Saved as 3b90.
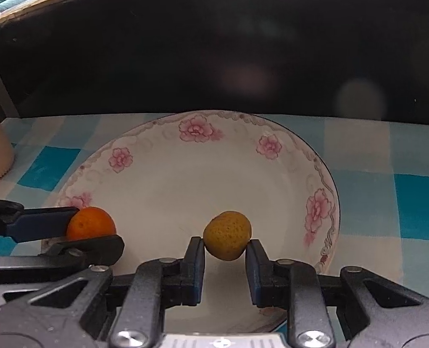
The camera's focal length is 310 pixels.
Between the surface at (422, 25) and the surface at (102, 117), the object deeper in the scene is the surface at (102, 117).
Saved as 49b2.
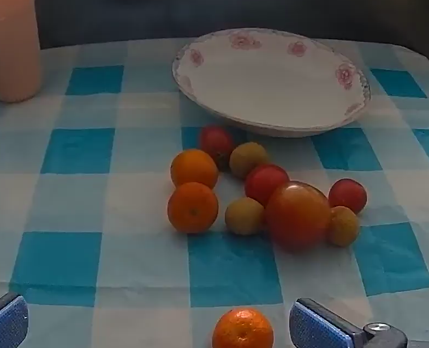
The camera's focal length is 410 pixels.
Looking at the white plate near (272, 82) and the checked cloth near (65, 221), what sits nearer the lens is the checked cloth.
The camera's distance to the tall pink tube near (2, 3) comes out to 291 millimeters.
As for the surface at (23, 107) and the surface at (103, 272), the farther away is the surface at (23, 107).
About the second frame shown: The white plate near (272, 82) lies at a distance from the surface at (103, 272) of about 251 millimeters.
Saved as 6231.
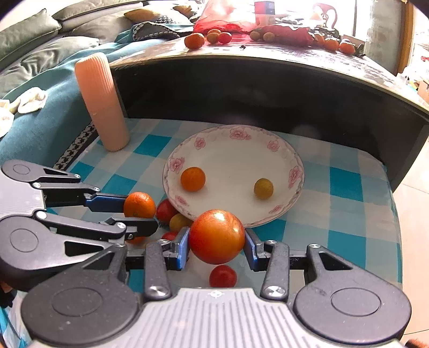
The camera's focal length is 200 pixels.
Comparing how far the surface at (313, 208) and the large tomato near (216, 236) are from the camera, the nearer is the large tomato near (216, 236).
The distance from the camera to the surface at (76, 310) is 39 millimeters.
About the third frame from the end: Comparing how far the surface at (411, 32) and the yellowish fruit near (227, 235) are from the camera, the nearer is the yellowish fruit near (227, 235).
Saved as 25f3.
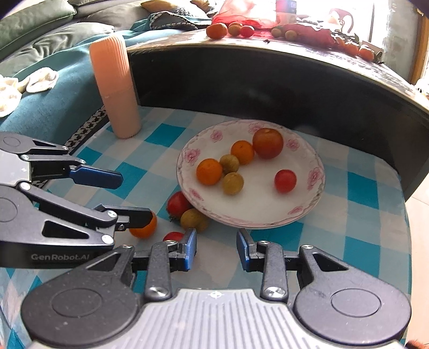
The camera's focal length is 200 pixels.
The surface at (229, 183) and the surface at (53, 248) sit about 188 millimeters from each other.
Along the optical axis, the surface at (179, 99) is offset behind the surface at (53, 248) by 296 millimeters.
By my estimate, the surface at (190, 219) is 203 millimeters from the camera.
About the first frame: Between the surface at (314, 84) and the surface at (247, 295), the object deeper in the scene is the surface at (314, 84).
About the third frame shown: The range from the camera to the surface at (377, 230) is 195 millimeters.
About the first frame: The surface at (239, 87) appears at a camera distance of 251 millimeters.
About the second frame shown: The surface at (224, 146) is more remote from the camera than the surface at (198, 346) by 96 millimeters.
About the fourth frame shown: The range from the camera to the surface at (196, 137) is 271 millimeters.
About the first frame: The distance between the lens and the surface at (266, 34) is 209 millimeters.
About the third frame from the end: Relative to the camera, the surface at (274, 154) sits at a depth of 326 millimeters.
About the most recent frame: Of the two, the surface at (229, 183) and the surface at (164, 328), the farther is the surface at (229, 183).
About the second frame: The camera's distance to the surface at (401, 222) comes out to 282 millimeters.
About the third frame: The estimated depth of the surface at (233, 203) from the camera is 245 millimeters.
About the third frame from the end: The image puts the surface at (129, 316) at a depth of 216 millimeters.
